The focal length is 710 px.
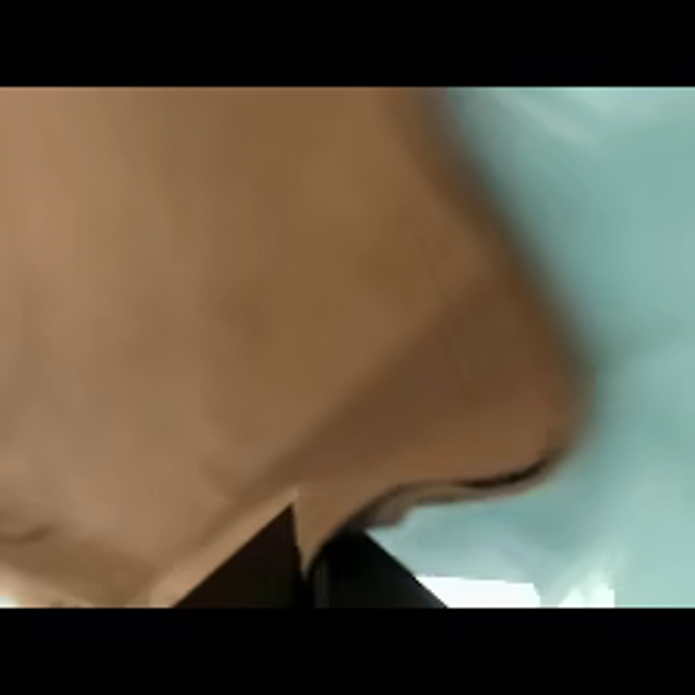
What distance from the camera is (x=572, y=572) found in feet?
0.647

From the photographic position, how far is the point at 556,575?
201mm

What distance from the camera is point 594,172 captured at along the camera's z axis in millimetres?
148

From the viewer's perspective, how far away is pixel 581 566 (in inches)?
7.65

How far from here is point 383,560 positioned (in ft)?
0.503

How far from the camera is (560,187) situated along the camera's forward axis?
15.4 centimetres

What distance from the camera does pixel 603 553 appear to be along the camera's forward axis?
188mm

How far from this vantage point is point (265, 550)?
157 millimetres
